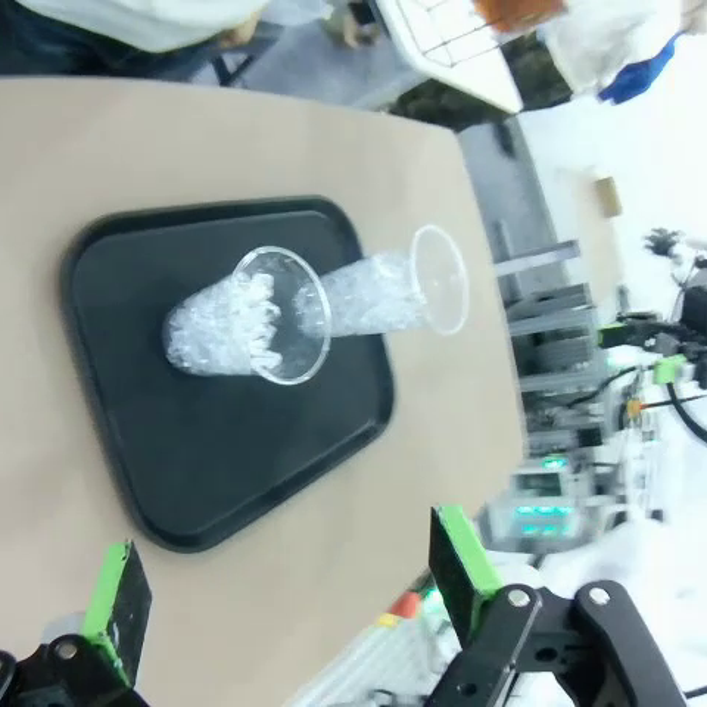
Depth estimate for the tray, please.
around 42 centimeters
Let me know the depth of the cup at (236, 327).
around 33 centimeters
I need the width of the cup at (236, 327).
around 11 centimeters
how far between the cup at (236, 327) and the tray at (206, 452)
around 13 centimeters
